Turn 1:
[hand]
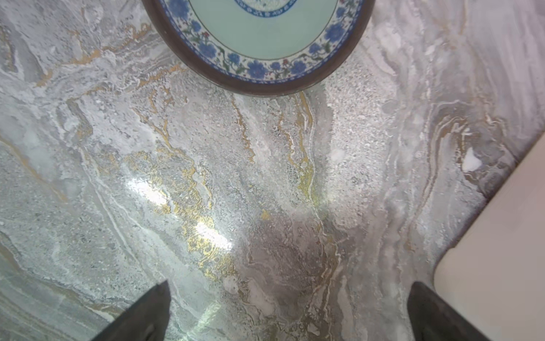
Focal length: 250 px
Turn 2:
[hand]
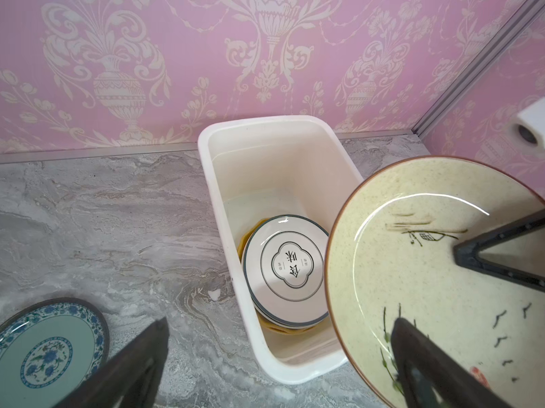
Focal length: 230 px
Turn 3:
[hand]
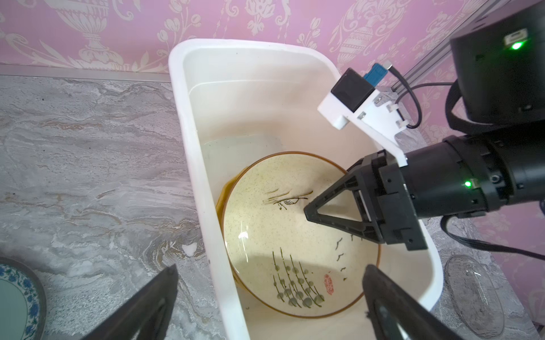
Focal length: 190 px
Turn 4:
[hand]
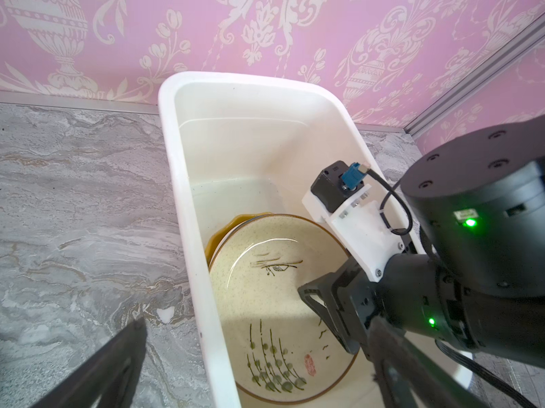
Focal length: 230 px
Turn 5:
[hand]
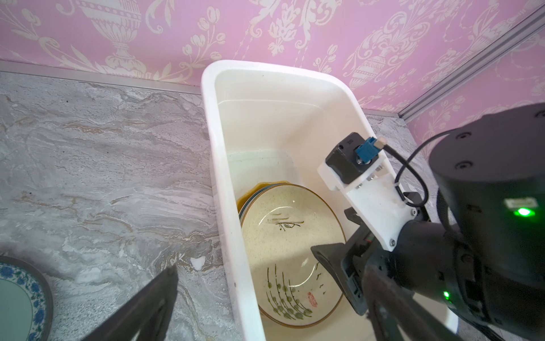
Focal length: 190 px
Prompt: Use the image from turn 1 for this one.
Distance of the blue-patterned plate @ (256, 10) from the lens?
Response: 16.4 cm

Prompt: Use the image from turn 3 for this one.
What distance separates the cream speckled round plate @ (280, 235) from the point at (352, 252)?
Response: 8.5 cm

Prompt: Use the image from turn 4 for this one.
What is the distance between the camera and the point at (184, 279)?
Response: 31.0 cm

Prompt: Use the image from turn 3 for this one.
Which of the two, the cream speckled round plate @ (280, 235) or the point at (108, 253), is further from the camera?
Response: the point at (108, 253)

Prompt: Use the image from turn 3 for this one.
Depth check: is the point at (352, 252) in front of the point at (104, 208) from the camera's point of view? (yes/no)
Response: yes

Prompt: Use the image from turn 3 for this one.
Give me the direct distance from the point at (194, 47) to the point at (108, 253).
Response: 27.7 cm

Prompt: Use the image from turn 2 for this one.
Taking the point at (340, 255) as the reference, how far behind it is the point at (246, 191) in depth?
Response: 30.2 cm

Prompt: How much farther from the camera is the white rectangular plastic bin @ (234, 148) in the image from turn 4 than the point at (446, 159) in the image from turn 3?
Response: 18.6 cm

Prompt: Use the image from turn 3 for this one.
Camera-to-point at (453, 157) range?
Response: 14.9 cm

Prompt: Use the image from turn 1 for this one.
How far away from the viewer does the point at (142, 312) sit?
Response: 8.4 cm

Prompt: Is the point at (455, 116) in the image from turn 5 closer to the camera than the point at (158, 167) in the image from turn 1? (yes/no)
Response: no

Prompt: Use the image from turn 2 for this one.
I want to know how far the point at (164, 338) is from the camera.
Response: 9.5 cm

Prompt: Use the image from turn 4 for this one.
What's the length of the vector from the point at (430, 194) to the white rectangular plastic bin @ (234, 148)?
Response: 26.8 cm

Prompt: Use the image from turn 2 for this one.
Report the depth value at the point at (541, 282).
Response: 14.9 cm

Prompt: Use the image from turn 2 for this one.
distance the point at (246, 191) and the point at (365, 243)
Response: 33.2 cm

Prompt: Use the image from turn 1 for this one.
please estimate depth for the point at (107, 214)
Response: 19.6 cm

